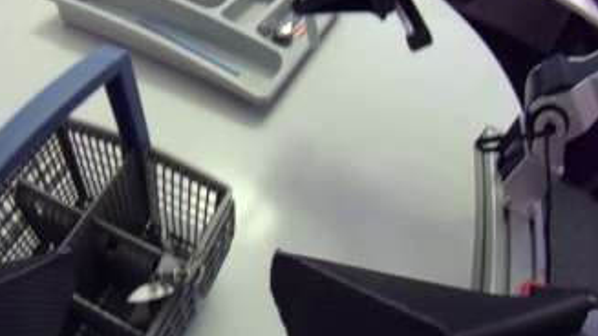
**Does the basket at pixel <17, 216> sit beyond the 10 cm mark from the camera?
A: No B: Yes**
B

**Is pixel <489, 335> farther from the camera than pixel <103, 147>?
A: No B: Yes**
A

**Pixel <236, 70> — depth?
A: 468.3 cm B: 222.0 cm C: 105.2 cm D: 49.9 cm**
D

